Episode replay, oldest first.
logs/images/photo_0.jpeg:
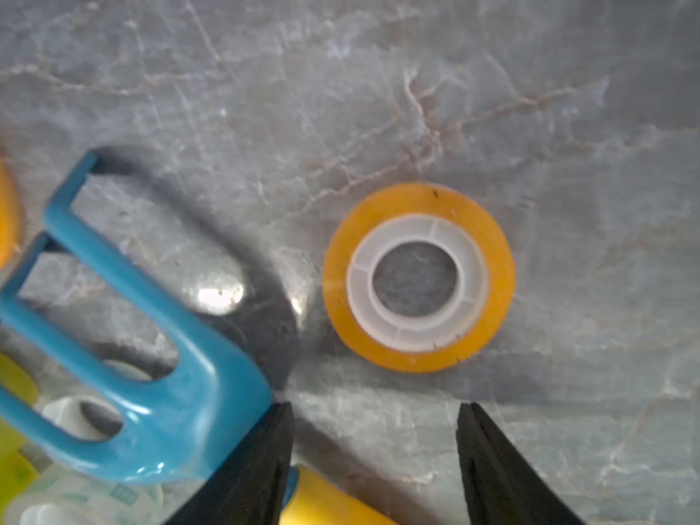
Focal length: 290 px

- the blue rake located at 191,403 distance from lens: 3 inches
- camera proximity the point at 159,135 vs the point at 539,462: the point at 159,135
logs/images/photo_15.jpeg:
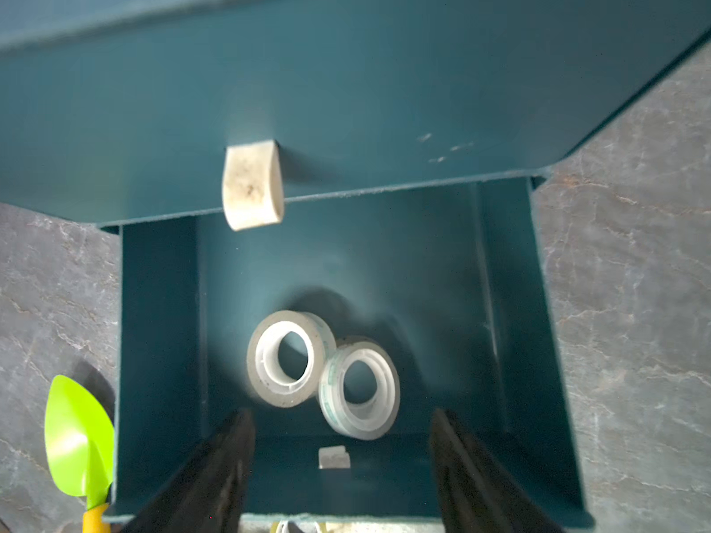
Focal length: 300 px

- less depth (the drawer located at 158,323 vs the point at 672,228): the drawer located at 158,323
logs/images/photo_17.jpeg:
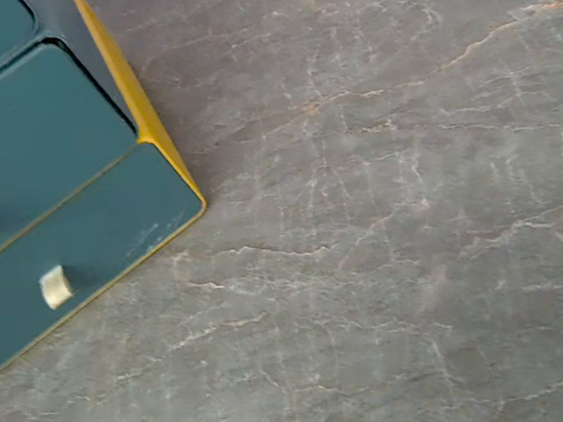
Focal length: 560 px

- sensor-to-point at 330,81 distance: 15 inches
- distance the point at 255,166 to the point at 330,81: 3 inches
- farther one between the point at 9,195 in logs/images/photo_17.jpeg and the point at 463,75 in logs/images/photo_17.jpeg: the point at 463,75 in logs/images/photo_17.jpeg
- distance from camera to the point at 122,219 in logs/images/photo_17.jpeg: 13 inches
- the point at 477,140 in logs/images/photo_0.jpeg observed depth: 3 inches
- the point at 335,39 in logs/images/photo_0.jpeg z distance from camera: 3 inches
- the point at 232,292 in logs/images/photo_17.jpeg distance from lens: 13 inches
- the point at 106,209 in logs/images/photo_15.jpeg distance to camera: 4 inches
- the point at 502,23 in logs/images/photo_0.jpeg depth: 3 inches
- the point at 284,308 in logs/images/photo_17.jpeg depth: 12 inches
